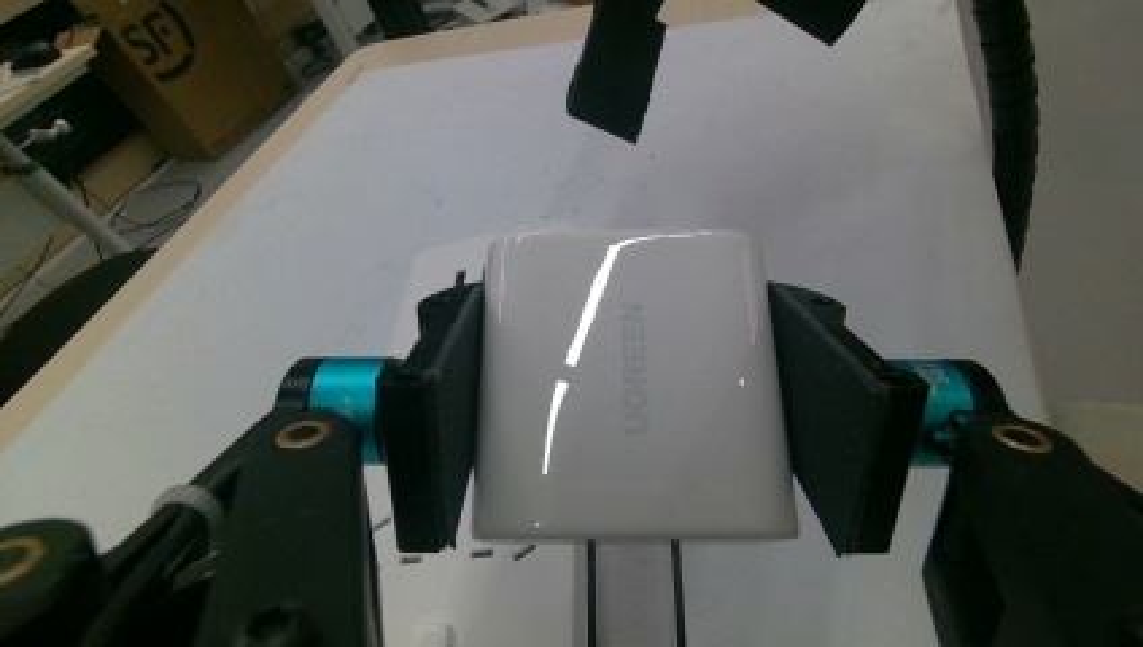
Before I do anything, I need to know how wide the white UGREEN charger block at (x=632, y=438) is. 40 mm
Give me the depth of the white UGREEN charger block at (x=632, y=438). 76 mm
